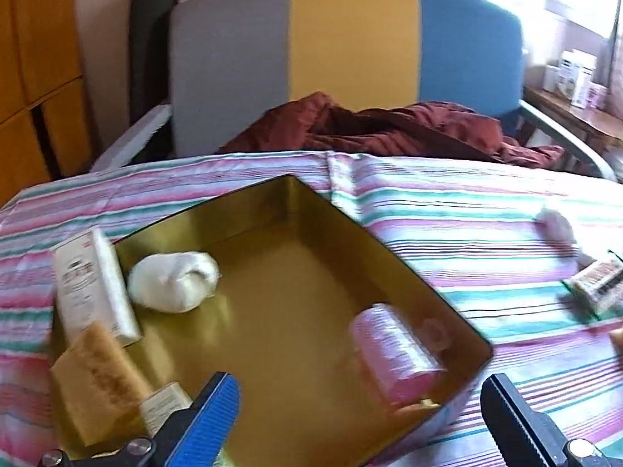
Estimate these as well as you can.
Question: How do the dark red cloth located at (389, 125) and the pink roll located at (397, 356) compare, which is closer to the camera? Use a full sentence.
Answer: Of the dark red cloth located at (389, 125) and the pink roll located at (397, 356), the shallower in depth is the pink roll.

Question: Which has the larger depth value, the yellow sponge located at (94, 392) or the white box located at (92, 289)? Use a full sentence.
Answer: In this photo, of the yellow sponge located at (94, 392) and the white box located at (92, 289), the more distant one is the white box.

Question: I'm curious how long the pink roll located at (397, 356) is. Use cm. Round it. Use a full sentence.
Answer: In the real world, the longest dimension of the pink roll located at (397, 356) is about 7 cm.

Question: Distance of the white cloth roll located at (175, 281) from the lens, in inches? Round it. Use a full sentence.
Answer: The white cloth roll located at (175, 281) sits 10 in from the camera.

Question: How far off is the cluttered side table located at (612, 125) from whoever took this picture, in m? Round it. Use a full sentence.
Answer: The estimated depth of the cluttered side table located at (612, 125) from the camera is 0.96 m.

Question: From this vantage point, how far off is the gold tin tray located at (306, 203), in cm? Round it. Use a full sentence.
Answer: In this image, the depth of the gold tin tray located at (306, 203) is roughly 35 cm.

